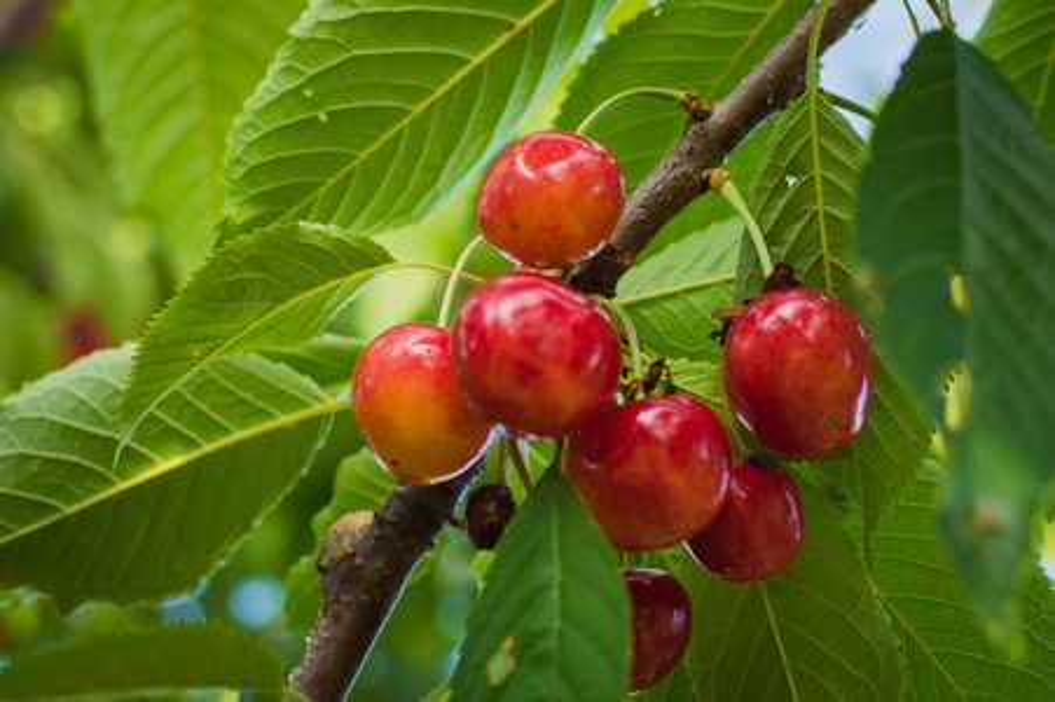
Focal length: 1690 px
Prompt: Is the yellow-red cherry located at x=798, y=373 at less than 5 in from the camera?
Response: no

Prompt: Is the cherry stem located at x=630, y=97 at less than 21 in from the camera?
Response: yes

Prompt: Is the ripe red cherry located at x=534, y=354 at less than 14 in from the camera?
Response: yes

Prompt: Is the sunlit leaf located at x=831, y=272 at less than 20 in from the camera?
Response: yes

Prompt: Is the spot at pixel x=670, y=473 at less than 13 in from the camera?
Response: yes

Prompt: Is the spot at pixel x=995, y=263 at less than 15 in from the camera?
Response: yes

